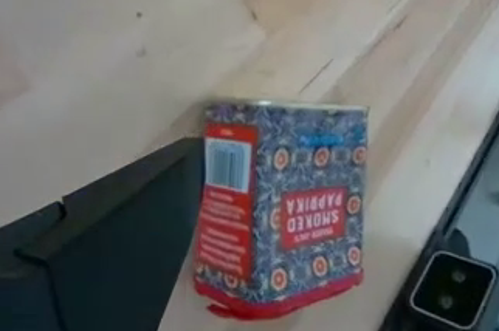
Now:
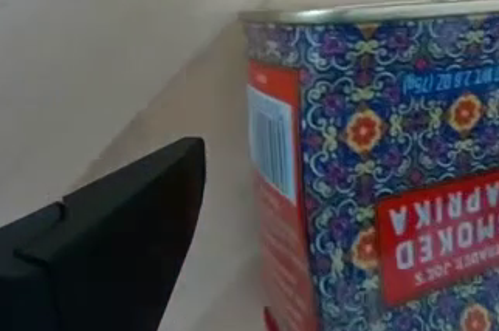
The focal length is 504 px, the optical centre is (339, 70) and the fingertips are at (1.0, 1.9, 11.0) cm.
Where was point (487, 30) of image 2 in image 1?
[334, 118]
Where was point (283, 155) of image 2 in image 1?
[240, 169]
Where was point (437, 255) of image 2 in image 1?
[305, 228]
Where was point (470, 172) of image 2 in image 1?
[321, 186]
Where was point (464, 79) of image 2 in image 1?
[323, 140]
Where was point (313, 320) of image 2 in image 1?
[249, 254]
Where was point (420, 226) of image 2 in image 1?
[298, 211]
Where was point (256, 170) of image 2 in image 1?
[207, 183]
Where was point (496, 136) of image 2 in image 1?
[334, 171]
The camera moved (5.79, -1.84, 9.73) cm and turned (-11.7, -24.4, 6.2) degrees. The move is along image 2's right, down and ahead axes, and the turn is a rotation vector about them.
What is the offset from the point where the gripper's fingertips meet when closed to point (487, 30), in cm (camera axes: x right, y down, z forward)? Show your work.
Same point in image 1: (334, 118)
Lens distortion: small
Corrected for the turn = (334, 118) rotated by (11.7, 24.4, -6.2) degrees = (562, 1)
Disparity in x = 562 − 487 = 75 px
Pixels from centre = 562 − 339 = 223 px
Depth = (focal length × move right − pixels from centre × move ahead) / disparity = (504 × 5.79 − 223 × 9.73) / 75 = (2918.16 − 2169.79) / 75 = 748.37 / 75 = 10.0 cm
Right of the camera = (x − centre x) × depth / focal length = (487 − 339) × 10.0 / 504 = 2.9 cm
Down from the camera = (y − centre y) × depth / focal length = (30 − 70) × 10.0 / 504 = -0.8 cm
From the fingertips = (right, down, depth) − fingertips = (2.9, -0.8, 10.0) − (1.0, 1.9, 11.0) = (1.9, -2.7, -1.0) cm
Between the fingers? no
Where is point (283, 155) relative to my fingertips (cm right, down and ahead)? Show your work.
Same point in image 1: (240, 169)
Lens distortion: small
Corrected for the turn = (240, 169) rotated by (11.7, 24.4, -6.2) degrees = (464, 62)
Disparity in x = 464 − 283 = 181 px
Pixels from centre = 464 − 339 = 125 px
Depth = (focal length × move right − pixels from centre × move ahead) / disparity = (504 × 5.79 − 125 × 9.73) / 181 = (2918.16 − 1216.25) / 181 = 1701.91 / 181 = 9.4 cm
Right of the camera = (x − centre x) × depth / focal length = (283 − 339) × 9.4 / 504 = -1.0 cm
Down from the camera = (y − centre y) × depth / focal length = (155 − 70) × 9.4 / 504 = 1.6 cm
From the fingertips = (right, down, depth) − fingertips = (-1.0, 1.6, 9.4) − (1.0, 1.9, 11.0) = (-2.0, -0.3, -1.6) cm
Between the fingers? maybe
